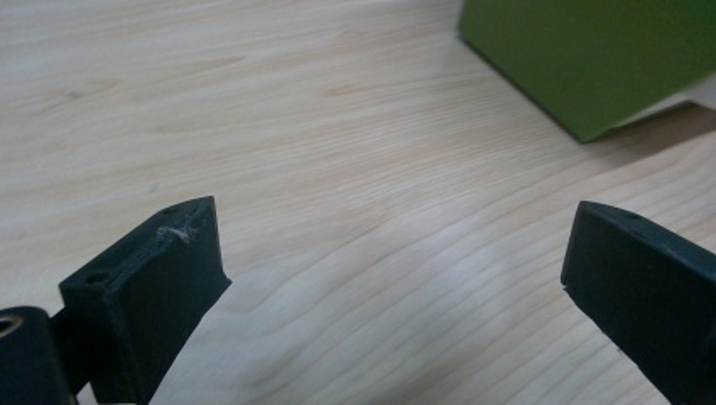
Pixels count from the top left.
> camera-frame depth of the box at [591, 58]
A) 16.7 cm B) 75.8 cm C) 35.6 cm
A
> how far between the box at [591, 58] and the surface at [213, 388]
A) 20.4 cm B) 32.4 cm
A
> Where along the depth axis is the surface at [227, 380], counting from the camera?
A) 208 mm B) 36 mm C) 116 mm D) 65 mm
C
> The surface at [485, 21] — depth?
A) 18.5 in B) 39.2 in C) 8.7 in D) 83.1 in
C
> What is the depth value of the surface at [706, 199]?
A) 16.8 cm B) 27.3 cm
A
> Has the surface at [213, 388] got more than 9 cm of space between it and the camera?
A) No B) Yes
B
